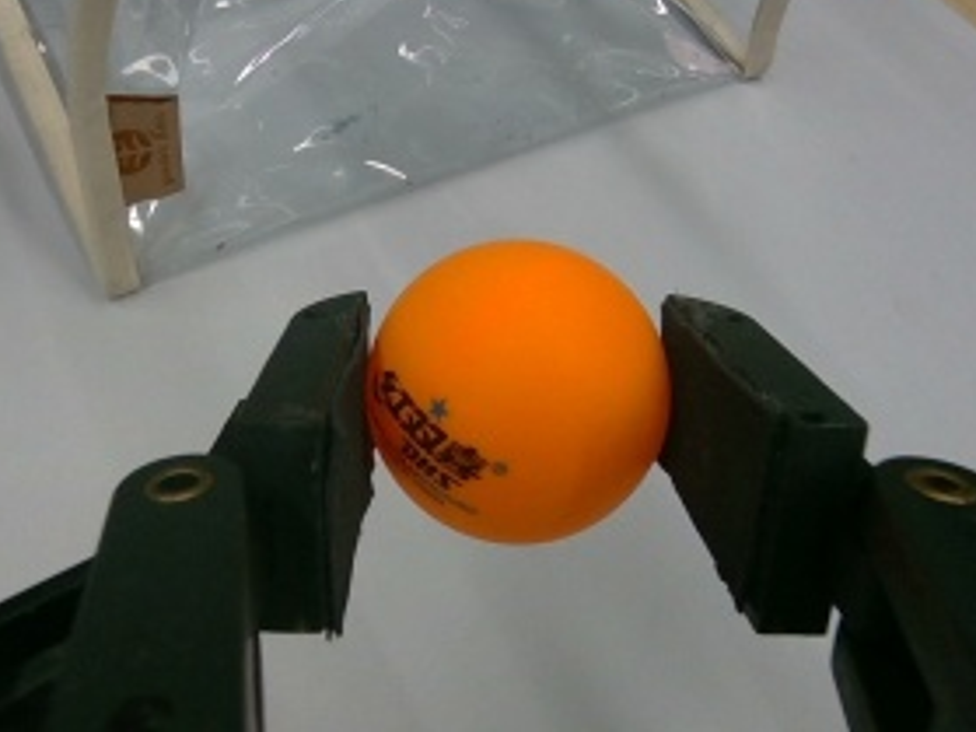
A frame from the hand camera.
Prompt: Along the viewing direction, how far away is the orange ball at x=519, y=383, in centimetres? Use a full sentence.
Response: The depth of the orange ball at x=519, y=383 is 7.3 centimetres.

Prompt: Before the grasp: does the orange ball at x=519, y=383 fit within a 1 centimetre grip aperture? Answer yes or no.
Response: No

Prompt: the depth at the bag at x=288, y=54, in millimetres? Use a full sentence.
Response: Measured from the camera, the bag at x=288, y=54 is 278 millimetres away.

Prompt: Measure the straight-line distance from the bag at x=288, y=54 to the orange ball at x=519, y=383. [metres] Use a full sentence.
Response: A string stretched from the bag at x=288, y=54 to the orange ball at x=519, y=383 would measure 0.238 metres.

